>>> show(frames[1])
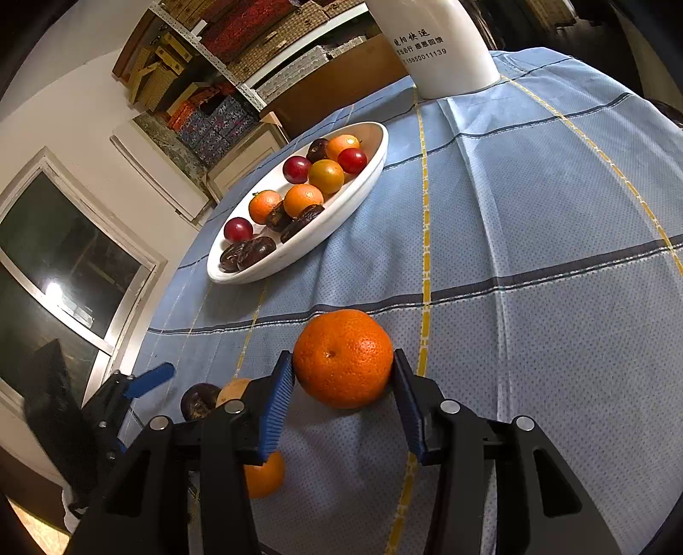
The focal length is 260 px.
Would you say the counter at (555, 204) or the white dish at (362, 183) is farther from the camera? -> the white dish
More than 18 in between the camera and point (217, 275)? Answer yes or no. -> no
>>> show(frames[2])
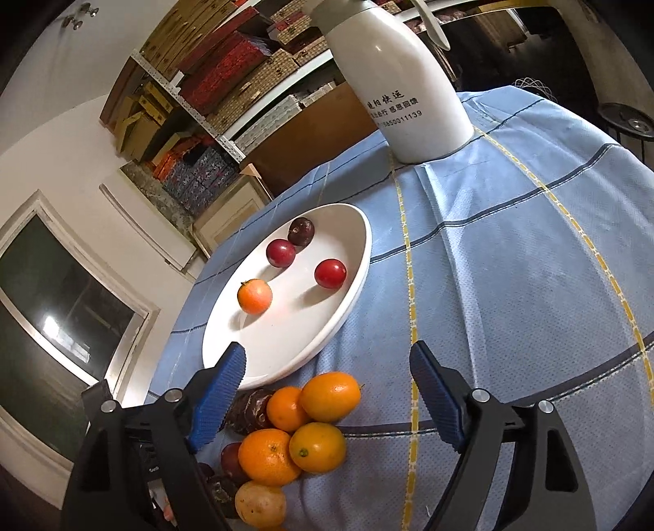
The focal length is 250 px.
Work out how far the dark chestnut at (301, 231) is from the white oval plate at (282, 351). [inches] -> 6.8 in
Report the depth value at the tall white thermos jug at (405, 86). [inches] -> 9.3 in
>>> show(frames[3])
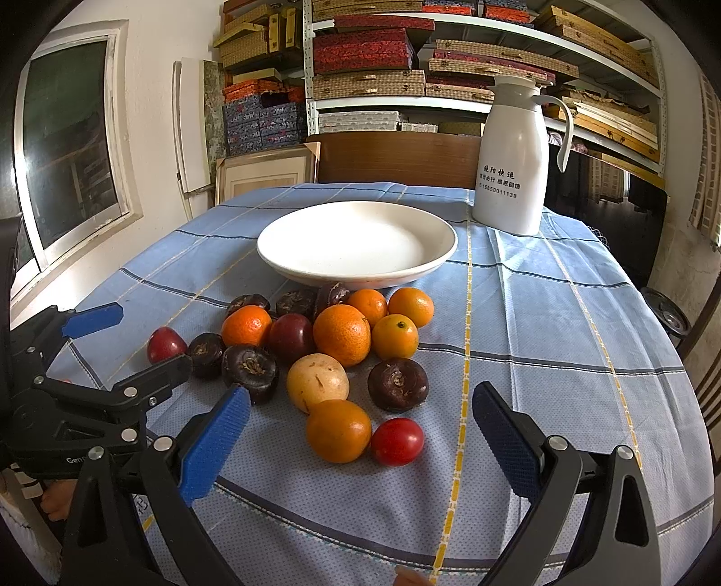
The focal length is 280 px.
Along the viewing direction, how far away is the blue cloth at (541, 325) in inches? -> 9.5 in
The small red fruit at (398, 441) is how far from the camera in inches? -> 5.4 in
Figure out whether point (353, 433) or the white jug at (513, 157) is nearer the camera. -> point (353, 433)
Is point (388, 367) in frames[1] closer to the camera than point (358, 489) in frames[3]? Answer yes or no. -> yes
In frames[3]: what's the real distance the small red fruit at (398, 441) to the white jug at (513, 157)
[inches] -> 18.2 in
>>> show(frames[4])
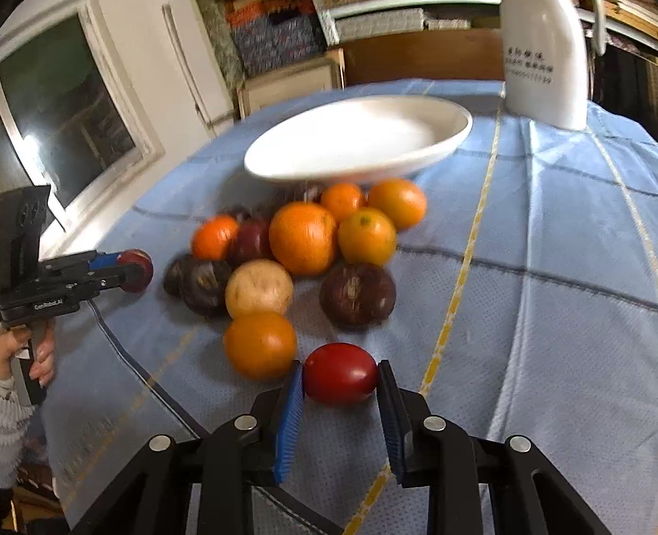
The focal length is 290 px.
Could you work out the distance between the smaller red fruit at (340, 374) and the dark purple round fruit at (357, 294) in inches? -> 2.0 in
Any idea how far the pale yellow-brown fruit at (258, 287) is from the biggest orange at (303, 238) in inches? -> 1.5 in
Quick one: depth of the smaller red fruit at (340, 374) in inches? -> 4.2 in
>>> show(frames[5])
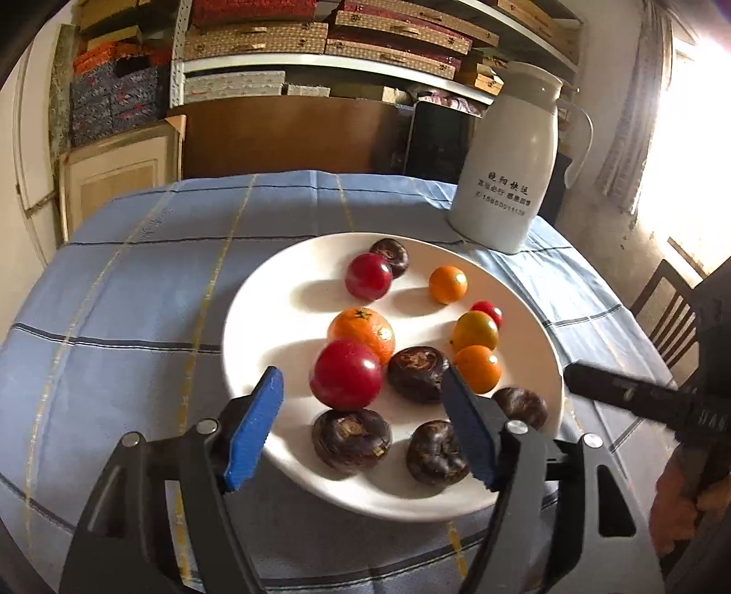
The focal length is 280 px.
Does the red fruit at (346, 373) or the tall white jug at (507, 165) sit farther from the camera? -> the tall white jug
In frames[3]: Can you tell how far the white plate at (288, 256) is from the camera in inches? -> 13.7 in
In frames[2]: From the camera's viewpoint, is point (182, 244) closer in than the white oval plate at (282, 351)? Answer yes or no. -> no
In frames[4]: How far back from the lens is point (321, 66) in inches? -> 43.3 in
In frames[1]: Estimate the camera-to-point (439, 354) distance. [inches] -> 4.6 in
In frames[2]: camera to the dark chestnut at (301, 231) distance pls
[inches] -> 13.5 in
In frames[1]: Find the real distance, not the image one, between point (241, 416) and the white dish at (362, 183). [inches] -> 6.7 in
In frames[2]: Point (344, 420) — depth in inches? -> 6.4 in
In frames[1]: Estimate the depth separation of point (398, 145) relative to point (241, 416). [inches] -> 7.6 in
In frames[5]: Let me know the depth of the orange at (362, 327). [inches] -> 6.8 in
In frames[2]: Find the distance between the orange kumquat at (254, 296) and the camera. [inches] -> 11.6 in
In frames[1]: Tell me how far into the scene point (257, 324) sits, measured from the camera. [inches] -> 8.7 in
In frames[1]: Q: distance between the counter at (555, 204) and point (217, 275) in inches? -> 11.9 in
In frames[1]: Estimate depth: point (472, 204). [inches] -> 6.1 in
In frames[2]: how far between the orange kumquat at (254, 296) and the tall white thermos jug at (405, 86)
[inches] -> 12.8 in
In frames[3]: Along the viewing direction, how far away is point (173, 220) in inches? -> 47.5 in
